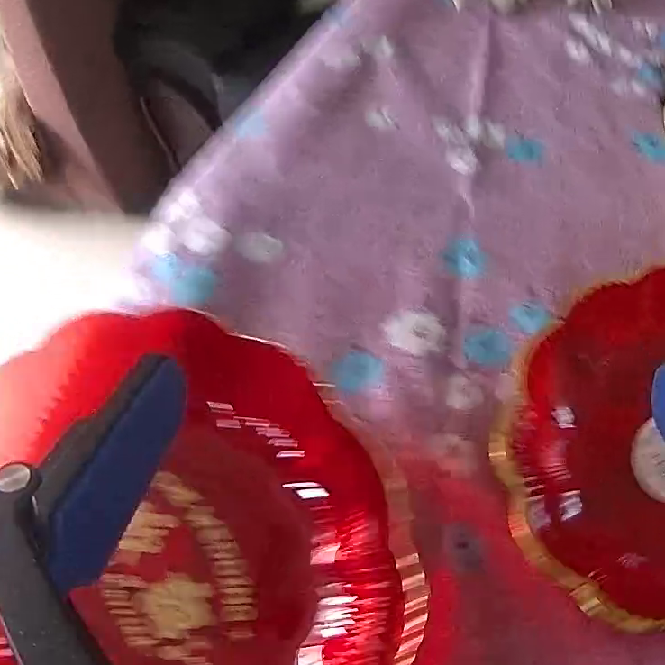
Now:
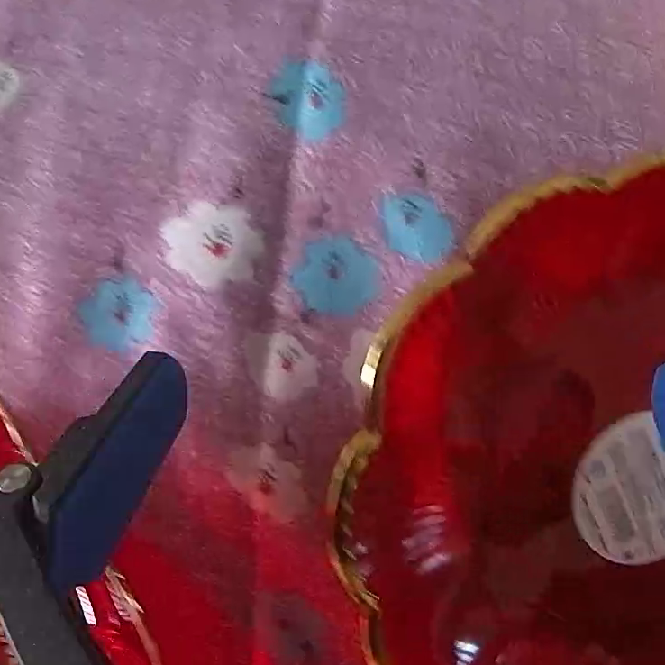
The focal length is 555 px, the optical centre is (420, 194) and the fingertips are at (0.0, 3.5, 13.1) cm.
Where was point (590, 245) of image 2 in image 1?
[626, 317]
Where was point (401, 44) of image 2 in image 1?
[514, 226]
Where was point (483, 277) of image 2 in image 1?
[564, 336]
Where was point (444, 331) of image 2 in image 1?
[548, 361]
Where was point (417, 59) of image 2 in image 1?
[524, 233]
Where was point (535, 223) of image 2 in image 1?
[590, 304]
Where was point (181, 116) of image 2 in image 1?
[388, 266]
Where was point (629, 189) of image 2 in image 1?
[644, 281]
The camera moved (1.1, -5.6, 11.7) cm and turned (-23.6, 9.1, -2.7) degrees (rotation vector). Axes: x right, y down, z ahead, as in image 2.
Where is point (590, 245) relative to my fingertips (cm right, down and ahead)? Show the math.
Match in image 1: (626, 317)
Lens distortion: too large to triangulate
Depth by eye ~ 14.0 cm
Right of the camera = (x - centre x) * depth / focal length = (590 - 420) * 14.0 / 555 = 4.3 cm
Down from the camera = (y - centre y) * depth / focal length = (245 - 194) * 14.0 / 555 = 1.3 cm
Offset = (right, down, depth) - fingertips = (4.3, 1.3, 14.0) - (0.0, 3.5, 13.1) = (4.3, -2.2, 0.9) cm
Between the fingers? no
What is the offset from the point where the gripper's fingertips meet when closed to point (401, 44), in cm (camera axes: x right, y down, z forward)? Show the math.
Match in image 1: (514, 226)
Lens distortion: too large to triangulate
Depth by eye ~ 16.5 cm
Right of the camera = (x - centre x) * depth / focal length = (401 - 420) * 16.5 / 555 = -0.6 cm
Down from the camera = (y - centre y) * depth / focal length = (44 - 194) * 16.5 / 555 = -4.5 cm
Offset = (right, down, depth) - fingertips = (-0.6, -4.5, 16.5) - (0.0, 3.5, 13.1) = (-0.6, -8.0, 3.4) cm
Between the fingers? no
